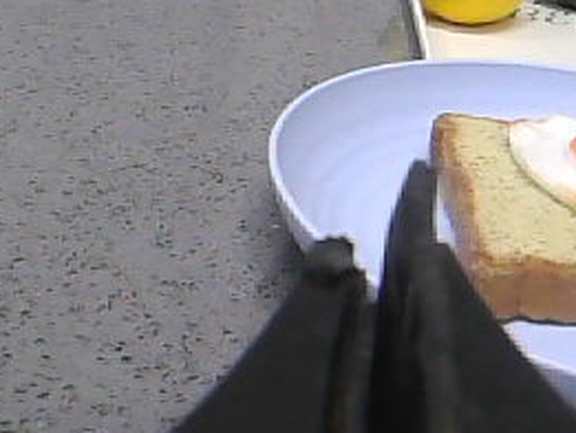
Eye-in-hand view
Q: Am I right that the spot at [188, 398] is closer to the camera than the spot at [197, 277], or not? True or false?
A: True
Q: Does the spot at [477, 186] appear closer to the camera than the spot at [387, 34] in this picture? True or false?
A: True
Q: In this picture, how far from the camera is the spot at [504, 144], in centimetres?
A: About 37.5 cm
